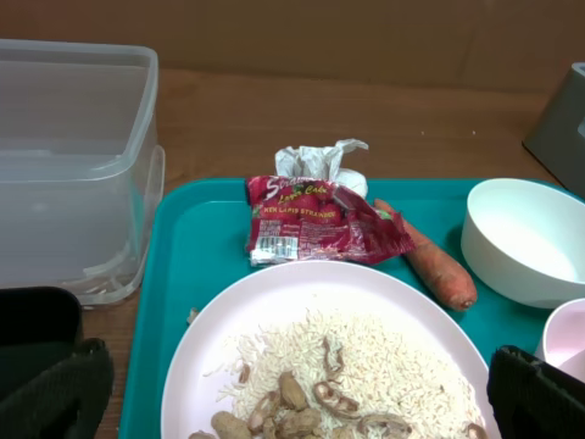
Splitting the photo down the middle, which half would be safe to throw away if the part of the teal tray near column 196, row 262 is needed, right or left?
A) left
B) right
B
Starting from the centre of the picture, which direction leads toward the teal tray near column 196, row 262, right or left?
A) left
B) right
A
